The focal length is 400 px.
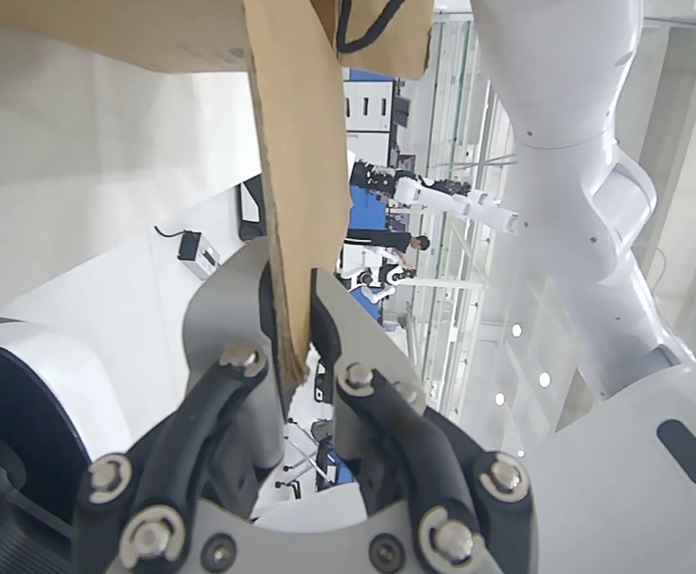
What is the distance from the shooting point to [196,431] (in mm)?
74

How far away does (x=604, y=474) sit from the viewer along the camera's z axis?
14.83 inches

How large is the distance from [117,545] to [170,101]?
0.401 metres

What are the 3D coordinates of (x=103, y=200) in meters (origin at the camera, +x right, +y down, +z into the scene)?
(-0.187, -0.066, 0.286)

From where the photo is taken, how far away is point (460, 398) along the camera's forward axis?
723.3 cm

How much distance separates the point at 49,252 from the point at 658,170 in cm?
608.8

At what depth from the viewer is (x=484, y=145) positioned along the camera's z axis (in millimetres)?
6102

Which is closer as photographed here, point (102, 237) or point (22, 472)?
point (102, 237)

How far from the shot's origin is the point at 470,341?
7.061 meters

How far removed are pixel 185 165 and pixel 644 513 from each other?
519 millimetres

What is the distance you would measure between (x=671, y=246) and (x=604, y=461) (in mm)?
5618

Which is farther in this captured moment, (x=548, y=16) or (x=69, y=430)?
(x=69, y=430)

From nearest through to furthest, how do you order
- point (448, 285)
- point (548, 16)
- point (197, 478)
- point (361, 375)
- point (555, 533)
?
point (197, 478) < point (361, 375) < point (548, 16) < point (555, 533) < point (448, 285)

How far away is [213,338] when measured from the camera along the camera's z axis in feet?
0.309

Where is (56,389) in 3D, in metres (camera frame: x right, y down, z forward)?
(-0.436, 0.157, 0.557)

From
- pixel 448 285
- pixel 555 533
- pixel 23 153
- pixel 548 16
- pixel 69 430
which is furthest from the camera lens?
pixel 448 285

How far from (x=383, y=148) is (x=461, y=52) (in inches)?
159.36

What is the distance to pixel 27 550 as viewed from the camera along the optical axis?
1.748 feet

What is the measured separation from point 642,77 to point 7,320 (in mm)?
6306

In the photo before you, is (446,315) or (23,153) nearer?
(23,153)

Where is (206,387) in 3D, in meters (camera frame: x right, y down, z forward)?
(-0.029, 0.021, 0.082)

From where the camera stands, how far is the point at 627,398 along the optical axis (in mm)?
429

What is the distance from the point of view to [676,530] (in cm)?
30.9
